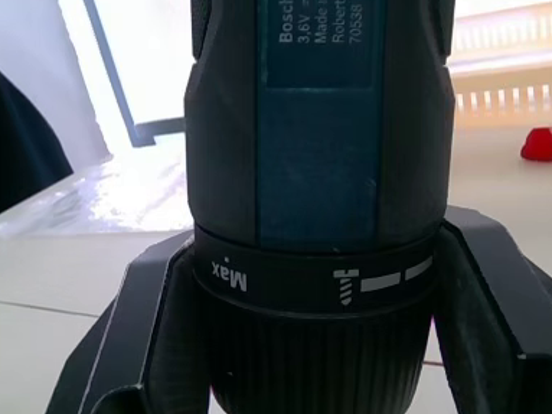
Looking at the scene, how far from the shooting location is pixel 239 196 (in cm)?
7.3

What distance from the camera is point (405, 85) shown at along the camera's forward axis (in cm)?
6.8

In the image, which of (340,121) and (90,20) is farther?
(90,20)

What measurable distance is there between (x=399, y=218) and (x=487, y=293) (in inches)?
0.55

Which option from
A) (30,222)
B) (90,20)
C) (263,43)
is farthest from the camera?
(90,20)

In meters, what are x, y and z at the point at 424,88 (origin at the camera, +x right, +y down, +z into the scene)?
(0.018, -0.014, 0.069)

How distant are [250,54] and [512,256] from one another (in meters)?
0.042

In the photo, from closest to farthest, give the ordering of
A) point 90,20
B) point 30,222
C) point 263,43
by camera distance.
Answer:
1. point 263,43
2. point 30,222
3. point 90,20

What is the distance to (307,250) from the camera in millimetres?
72

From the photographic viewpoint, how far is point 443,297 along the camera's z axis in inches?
3.28

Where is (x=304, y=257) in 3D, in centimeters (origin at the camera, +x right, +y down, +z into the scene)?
(0.4, 0.7, 7.2)

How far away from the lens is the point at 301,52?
0.067 metres

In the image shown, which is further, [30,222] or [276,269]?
[30,222]

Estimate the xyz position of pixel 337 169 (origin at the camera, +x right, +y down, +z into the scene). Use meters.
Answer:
(0.008, -0.005, 0.070)

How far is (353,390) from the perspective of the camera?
0.081m

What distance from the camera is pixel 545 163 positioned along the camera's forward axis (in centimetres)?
44.5

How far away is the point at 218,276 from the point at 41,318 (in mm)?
351

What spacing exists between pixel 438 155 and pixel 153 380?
0.045m

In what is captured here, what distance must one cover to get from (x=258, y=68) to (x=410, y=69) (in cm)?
1.8

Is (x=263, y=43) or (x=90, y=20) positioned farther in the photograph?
(x=90, y=20)

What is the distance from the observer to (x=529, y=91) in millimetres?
424

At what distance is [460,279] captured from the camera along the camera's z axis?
7.5 cm
